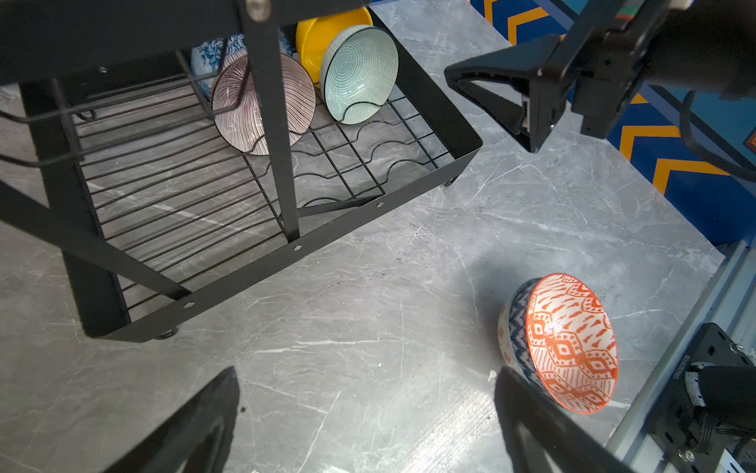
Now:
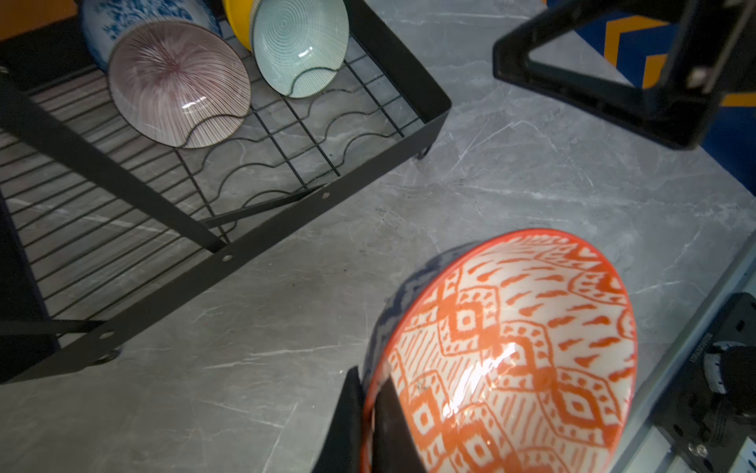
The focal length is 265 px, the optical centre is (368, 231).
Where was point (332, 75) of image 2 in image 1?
[376, 109]
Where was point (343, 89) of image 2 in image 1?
[386, 122]
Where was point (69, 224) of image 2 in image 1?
[137, 209]
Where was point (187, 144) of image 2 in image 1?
[252, 151]
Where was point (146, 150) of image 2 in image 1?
[212, 154]
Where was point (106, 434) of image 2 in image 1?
[160, 409]
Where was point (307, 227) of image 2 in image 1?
[351, 233]
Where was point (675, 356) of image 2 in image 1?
[662, 373]
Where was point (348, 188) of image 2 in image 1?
[394, 202]
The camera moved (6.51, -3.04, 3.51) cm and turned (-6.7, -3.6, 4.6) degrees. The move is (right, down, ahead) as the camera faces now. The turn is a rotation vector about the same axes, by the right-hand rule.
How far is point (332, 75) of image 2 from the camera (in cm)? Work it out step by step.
In image 1: (376, 109)
Lens distortion: small, but non-square pixels can throw off triangulation
Estimated depth: about 33.2 cm
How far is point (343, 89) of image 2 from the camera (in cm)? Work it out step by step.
In image 1: (386, 122)
Lens distortion: small, but non-square pixels can throw off triangulation
Estimated depth: about 34.6 cm
